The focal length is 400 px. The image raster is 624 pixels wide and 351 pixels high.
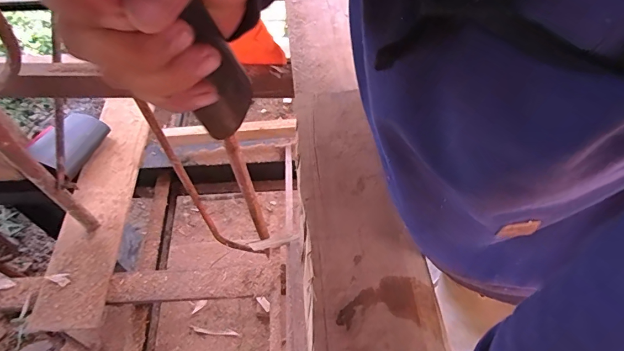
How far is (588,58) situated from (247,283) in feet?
3.489

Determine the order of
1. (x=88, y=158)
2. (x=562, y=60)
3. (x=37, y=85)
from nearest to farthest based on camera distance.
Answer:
(x=562, y=60)
(x=37, y=85)
(x=88, y=158)

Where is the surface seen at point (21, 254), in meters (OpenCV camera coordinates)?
(-1.451, 0.393, 2.008)

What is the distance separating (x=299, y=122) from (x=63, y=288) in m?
0.924

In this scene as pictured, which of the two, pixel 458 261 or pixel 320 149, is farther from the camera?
pixel 320 149

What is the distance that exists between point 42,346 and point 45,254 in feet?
1.636

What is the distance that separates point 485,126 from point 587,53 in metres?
0.079

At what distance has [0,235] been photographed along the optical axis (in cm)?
204.0

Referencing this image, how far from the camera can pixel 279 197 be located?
2228 millimetres

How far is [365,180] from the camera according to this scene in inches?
20.75

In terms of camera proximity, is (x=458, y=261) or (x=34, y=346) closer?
(x=458, y=261)

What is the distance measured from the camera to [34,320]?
1051 mm

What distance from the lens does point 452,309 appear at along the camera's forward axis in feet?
1.955

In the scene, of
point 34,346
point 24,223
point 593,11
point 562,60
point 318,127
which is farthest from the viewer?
point 24,223

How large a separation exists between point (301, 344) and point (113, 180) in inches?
31.26

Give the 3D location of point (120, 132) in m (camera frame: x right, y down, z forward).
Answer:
(-0.673, -0.150, 1.414)

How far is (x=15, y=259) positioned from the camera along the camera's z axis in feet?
6.432

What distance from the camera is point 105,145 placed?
4.512ft

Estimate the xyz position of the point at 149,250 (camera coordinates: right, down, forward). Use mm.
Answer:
(-507, 234, 1259)

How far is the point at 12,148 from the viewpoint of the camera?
904 mm

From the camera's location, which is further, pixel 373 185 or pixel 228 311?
pixel 228 311

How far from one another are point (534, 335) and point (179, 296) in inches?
40.65

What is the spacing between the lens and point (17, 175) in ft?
4.205
